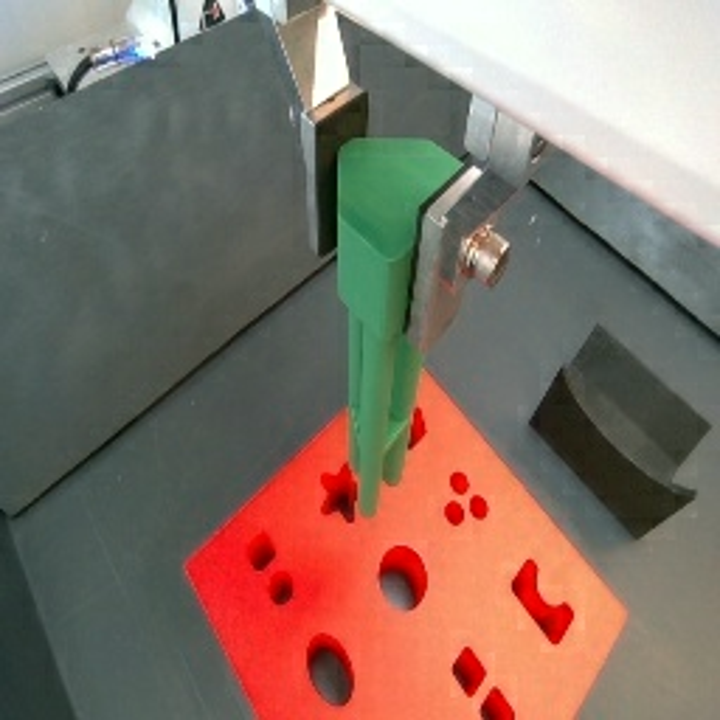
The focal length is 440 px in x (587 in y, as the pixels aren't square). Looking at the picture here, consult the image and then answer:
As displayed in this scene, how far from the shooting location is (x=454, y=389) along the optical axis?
44.8 cm

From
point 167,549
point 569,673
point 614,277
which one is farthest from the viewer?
point 614,277

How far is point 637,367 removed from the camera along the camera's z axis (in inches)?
16.83

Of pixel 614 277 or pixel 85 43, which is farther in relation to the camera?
pixel 85 43

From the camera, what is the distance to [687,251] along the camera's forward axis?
489 mm

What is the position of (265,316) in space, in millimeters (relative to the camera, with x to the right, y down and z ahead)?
(-93, -38, 477)

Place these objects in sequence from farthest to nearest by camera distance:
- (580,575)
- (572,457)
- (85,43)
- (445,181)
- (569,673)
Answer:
1. (85,43)
2. (572,457)
3. (580,575)
4. (569,673)
5. (445,181)

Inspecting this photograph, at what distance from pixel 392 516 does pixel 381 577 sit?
0.051 m

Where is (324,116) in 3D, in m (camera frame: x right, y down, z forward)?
(-0.008, -0.054, 0.128)

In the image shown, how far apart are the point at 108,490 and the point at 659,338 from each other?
0.578 meters

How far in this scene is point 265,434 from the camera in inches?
16.38

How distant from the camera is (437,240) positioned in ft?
0.364

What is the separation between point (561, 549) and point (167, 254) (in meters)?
0.370

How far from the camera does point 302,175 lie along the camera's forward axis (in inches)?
18.35

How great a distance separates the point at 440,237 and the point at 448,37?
0.037 meters

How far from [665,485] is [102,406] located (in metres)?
0.470

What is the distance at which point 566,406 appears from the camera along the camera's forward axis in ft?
1.265

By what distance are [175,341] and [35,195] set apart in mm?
145

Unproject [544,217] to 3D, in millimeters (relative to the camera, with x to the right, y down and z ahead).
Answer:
(249, -141, 567)

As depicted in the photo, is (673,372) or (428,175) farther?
(673,372)

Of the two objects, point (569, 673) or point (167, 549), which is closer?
point (569, 673)

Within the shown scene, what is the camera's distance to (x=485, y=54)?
2.95 inches

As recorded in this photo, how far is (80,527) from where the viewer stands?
369 mm
